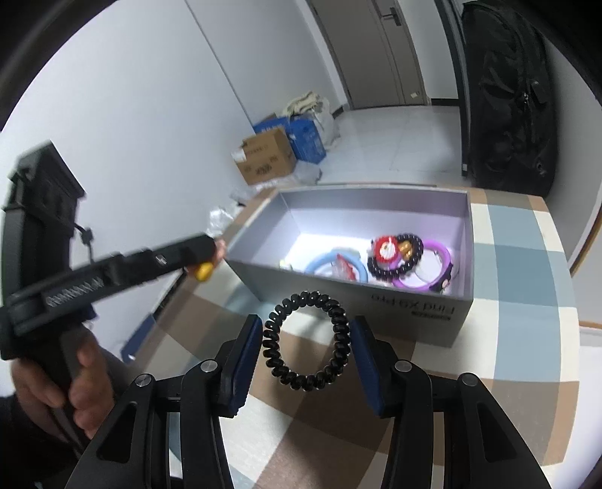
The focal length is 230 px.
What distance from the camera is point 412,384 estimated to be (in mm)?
63

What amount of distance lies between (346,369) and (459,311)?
0.088 metres

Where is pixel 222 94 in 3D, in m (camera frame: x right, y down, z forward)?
(-0.462, -0.903, 0.961)

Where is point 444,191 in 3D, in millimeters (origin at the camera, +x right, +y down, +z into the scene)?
(101, -51, 144)

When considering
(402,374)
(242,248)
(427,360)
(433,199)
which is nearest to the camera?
(402,374)

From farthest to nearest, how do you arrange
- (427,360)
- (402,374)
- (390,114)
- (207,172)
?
(390,114)
(207,172)
(427,360)
(402,374)

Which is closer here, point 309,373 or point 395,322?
point 395,322

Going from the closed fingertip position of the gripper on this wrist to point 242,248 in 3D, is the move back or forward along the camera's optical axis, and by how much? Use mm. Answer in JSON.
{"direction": "forward", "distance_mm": 69}

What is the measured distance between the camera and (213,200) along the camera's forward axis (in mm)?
1085

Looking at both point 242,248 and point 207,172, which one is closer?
point 242,248

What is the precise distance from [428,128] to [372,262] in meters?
1.667

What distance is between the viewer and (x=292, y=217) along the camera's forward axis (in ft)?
0.811

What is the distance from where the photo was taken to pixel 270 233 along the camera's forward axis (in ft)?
0.740

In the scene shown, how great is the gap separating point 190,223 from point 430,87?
232.0cm

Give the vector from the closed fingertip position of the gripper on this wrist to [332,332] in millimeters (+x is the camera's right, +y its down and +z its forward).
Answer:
(17, 18, 43)

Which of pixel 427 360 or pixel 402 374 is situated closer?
pixel 402 374

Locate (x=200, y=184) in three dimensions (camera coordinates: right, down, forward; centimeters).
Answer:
(-52.3, -37.5, 100.3)

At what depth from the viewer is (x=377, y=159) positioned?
1189 mm

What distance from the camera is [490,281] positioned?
5.66 inches

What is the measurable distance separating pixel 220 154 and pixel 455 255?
119.8 cm

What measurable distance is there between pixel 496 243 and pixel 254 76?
157.7 cm

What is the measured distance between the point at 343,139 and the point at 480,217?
1.606 m

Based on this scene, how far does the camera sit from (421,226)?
0.178m

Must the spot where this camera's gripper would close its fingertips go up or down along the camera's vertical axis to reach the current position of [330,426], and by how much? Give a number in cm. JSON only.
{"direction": "down", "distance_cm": 7.1}

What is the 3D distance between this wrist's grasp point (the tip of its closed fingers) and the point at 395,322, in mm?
52

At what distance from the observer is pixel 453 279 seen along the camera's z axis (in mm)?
149

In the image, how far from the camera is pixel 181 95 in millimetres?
771
